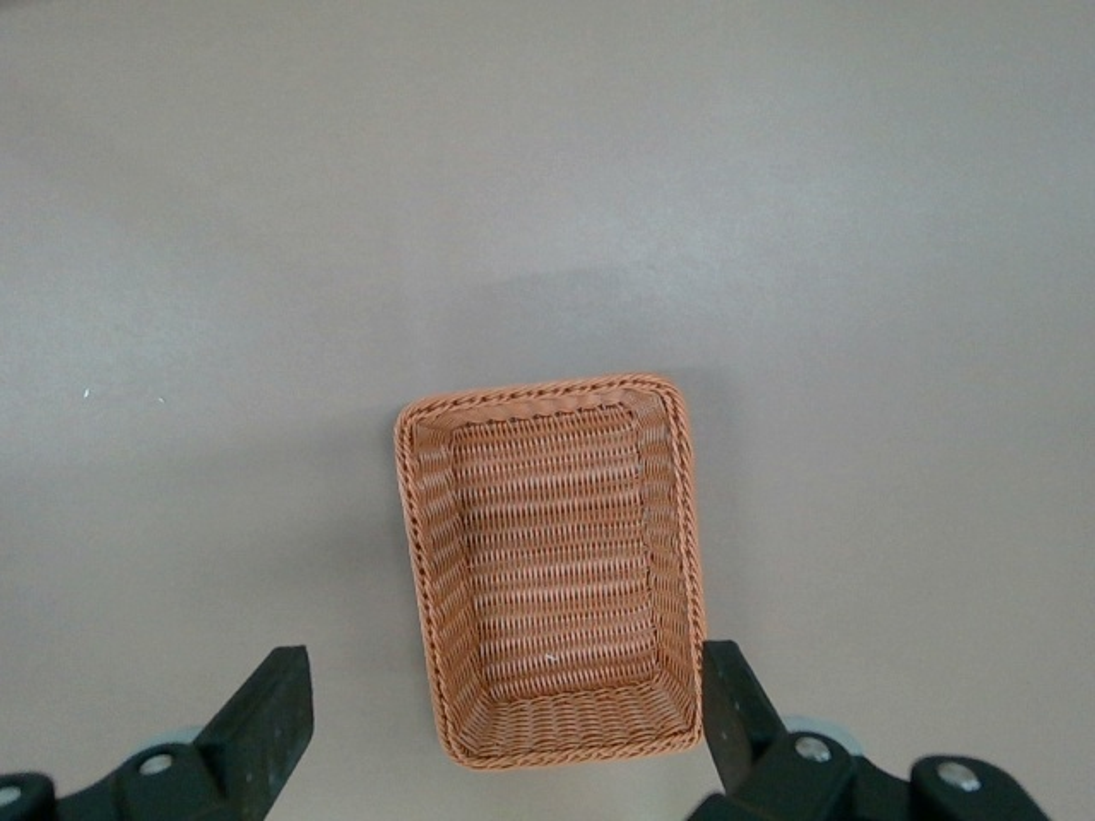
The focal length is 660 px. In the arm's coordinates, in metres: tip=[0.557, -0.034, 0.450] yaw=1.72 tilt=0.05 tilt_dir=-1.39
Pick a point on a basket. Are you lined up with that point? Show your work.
Basket: pixel (550, 512)
Where the gripper would land: (561, 422)
Offset right in the image ≈ -0.012 m
Offset up in the image ≈ -0.083 m
Image right, in the arm's axes = (cos(yaw), sin(yaw)) = (cos(1.72), sin(1.72)) = (-0.149, 0.989)
Image up, in the arm's axes = (-sin(yaw), cos(yaw)) = (-0.989, -0.149)
Move = offset right × image right + offset up × image up = -0.012 × (-0.149, 0.989) + (-0.083) × (-0.989, -0.149) = (0.084, 0.000) m
New position = tip + move = (0.557, -0.034) + (0.084, 0.000) = (0.641, -0.034) m
Distance to move = √(0.084² + 0.000²) = 0.084 m
Lined up (within 0.02 m)? 0.084 ≥ 0.02, so no
